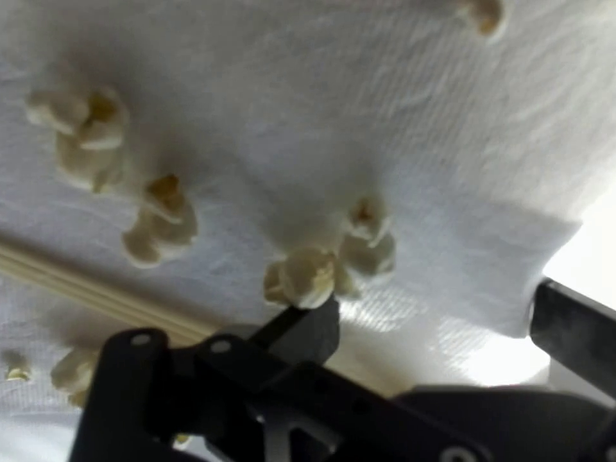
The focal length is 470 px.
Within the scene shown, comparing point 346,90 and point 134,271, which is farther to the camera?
point 134,271

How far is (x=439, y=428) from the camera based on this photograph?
7.3 centimetres

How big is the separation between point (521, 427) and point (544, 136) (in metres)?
0.067

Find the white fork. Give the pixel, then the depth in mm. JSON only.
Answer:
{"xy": [79, 283], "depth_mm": 143}

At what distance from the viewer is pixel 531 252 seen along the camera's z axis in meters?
0.133

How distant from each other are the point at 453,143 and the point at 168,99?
6.7 centimetres

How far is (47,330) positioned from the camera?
156 millimetres

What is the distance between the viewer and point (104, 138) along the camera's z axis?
0.370ft

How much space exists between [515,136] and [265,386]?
82 millimetres

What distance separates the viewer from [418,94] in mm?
105

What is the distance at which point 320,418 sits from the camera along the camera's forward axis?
0.289 feet

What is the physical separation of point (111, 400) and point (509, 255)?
10.8cm

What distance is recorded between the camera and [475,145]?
0.113 m

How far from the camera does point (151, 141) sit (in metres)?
0.115

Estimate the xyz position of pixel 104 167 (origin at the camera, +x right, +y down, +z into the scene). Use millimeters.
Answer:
(-49, -16, 118)

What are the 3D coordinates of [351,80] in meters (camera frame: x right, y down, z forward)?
(0.010, -0.033, 0.104)

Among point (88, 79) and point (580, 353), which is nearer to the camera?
point (88, 79)

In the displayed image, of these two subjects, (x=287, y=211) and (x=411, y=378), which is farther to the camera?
(x=411, y=378)
